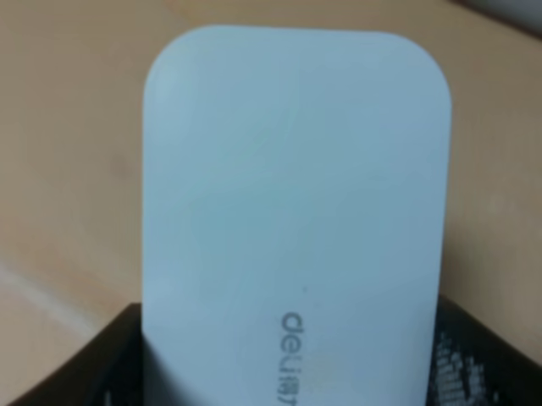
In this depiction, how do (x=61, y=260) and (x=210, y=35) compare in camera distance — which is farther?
(x=61, y=260)

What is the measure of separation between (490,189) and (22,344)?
261 millimetres

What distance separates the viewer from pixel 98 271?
27.2cm

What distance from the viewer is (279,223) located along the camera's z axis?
104mm

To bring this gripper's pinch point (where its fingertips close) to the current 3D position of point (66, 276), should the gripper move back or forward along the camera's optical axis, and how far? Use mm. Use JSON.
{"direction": "forward", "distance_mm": 151}

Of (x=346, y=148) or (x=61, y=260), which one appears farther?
(x=61, y=260)

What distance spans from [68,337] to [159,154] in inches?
8.01

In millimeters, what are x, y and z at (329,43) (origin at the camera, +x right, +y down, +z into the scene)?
(11, -31, 100)

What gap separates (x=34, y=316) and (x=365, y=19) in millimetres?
239

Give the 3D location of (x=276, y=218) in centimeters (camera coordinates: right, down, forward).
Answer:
(0.1, 0.3, 10.4)

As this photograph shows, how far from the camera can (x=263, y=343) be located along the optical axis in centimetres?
10.7

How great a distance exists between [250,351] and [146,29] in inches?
8.90

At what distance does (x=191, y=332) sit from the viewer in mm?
106

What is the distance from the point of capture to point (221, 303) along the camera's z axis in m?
0.105

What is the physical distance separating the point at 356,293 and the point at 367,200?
0.76 inches

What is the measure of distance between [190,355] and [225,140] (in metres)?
0.045

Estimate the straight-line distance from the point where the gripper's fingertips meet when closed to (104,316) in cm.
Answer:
17.7

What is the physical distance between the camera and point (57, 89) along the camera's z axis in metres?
0.277

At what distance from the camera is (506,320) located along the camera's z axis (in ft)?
0.920

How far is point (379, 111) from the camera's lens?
0.335 feet

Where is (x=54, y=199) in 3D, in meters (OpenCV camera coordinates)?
(-0.115, -0.002, 0.273)

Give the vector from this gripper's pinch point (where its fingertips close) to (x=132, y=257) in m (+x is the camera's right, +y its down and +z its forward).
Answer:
(-0.076, -0.002, 0.153)

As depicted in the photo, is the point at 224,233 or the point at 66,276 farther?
the point at 66,276

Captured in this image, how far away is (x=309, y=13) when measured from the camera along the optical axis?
0.288 m

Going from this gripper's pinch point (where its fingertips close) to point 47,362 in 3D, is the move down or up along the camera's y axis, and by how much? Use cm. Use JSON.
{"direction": "down", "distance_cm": 5.2}
